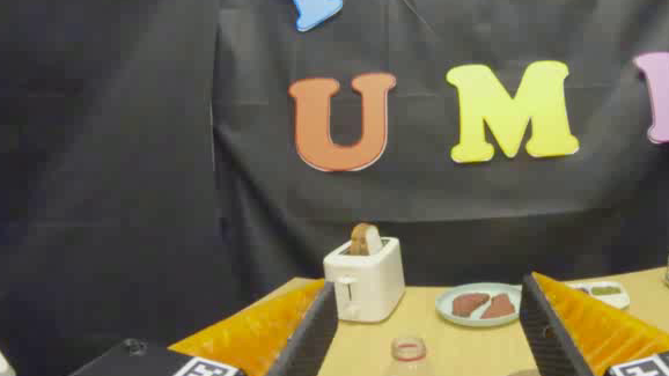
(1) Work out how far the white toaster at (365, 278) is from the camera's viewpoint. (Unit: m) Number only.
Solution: 0.737
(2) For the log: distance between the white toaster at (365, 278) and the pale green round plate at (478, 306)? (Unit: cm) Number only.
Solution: 24.7
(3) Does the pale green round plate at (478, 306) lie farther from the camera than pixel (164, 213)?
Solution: no
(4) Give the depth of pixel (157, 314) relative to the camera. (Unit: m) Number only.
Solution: 0.995
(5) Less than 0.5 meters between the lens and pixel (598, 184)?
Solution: no
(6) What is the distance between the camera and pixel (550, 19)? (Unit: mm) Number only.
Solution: 926
